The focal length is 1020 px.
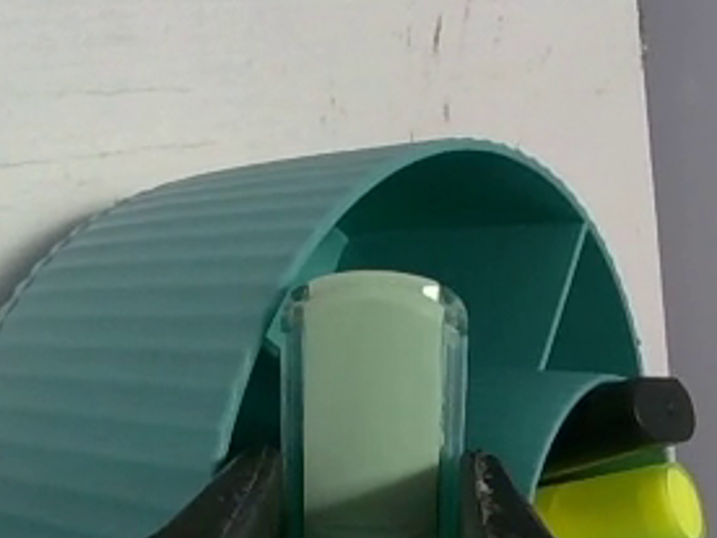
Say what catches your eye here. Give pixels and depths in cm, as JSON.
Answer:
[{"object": "organiser", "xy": [118, 430], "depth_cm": 15.4}, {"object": "yellow highlighter", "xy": [624, 505], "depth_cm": 17.5}, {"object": "mint green marker", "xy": [372, 375], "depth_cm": 13.5}]

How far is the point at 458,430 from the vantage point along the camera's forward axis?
0.140m

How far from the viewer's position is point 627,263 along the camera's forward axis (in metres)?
0.460

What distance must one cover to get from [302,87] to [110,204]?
0.076m

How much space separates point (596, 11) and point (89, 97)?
267 mm

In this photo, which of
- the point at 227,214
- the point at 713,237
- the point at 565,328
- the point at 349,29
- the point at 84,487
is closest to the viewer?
the point at 84,487

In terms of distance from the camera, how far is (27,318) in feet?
0.615

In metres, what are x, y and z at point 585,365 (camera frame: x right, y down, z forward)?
(0.057, 0.024, 0.254)

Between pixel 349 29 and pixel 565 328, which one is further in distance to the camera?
pixel 349 29

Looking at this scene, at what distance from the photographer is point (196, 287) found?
0.162 metres

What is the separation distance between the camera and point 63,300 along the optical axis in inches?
7.23

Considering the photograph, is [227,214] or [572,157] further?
[572,157]

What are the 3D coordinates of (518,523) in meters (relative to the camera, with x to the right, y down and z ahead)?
(0.017, 0.028, 0.109)

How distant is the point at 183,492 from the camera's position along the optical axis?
141 mm

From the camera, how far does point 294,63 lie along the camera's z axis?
29.3 cm

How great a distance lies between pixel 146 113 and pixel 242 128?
0.032 metres

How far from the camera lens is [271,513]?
5.00 inches

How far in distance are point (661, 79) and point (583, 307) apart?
1.042ft
